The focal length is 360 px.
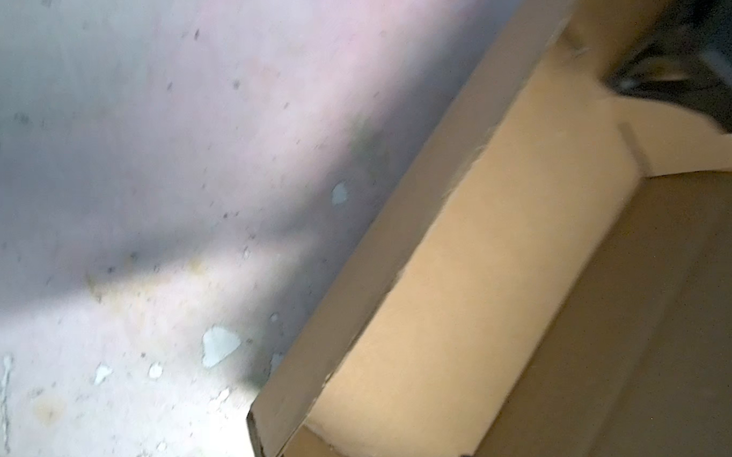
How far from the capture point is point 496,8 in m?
0.249

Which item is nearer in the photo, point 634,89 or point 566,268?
point 634,89

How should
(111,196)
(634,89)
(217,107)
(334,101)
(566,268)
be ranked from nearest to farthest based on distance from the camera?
(111,196) → (217,107) → (334,101) → (634,89) → (566,268)

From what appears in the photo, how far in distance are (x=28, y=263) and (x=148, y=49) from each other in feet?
0.346

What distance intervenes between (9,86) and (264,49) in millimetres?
112

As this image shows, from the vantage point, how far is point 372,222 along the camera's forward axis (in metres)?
0.212

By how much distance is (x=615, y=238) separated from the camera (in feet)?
0.896

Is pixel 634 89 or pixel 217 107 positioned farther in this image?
pixel 634 89

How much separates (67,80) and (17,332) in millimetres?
107

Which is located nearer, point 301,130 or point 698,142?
point 301,130

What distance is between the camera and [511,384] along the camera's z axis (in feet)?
0.816

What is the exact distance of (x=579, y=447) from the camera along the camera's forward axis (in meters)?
0.206

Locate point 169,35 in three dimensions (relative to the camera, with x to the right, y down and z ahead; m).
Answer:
(-0.094, -0.085, 0.170)

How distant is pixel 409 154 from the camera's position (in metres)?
0.223

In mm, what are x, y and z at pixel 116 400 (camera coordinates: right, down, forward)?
(-120, 77, 154)

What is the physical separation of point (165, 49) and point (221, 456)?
0.632ft

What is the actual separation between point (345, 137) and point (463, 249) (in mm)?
98

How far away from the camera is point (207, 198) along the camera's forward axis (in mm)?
175

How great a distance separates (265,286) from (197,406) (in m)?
0.067

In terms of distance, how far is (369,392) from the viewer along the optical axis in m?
0.207

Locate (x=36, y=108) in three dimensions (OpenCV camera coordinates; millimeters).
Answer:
(-144, -49, 147)

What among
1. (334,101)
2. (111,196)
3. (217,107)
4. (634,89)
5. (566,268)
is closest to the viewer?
(111,196)

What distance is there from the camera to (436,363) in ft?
0.738
